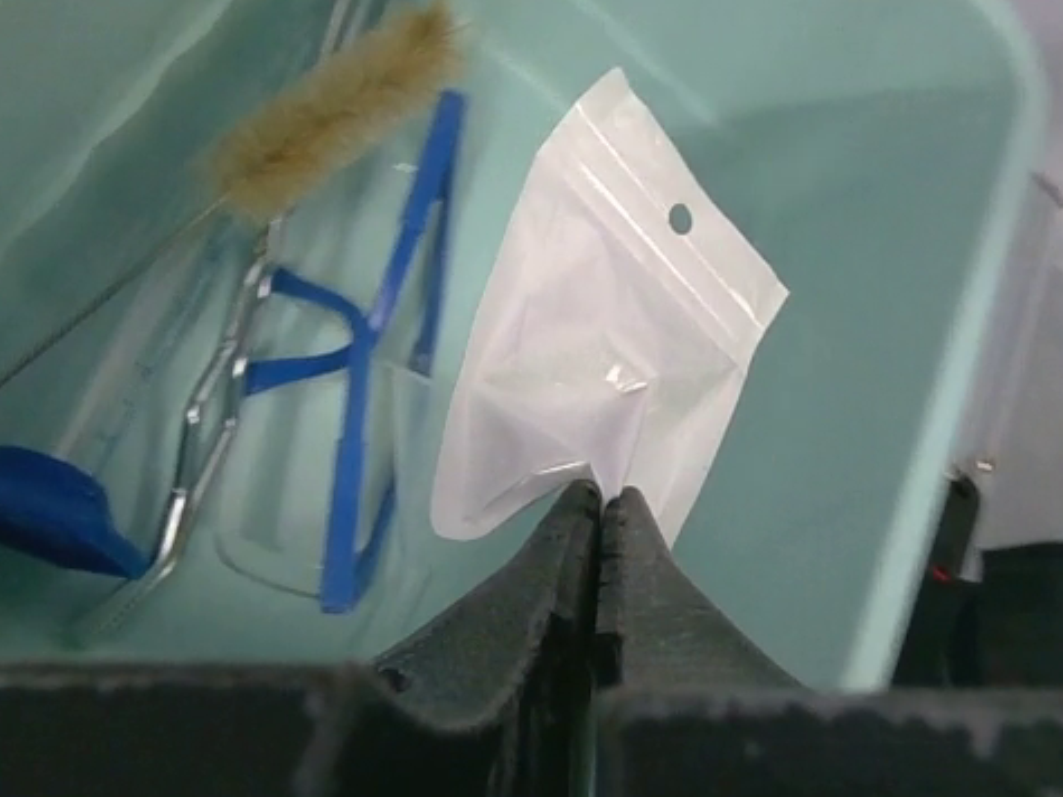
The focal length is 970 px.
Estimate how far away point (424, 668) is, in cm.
7.8
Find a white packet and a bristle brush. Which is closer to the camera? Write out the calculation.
White packet: at (629, 298), depth ≈ 16.8 cm
Bristle brush: at (307, 135), depth ≈ 25.3 cm
Comparison: 16.8 < 25.3
Answer: white packet
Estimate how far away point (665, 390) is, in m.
0.167
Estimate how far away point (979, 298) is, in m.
0.252
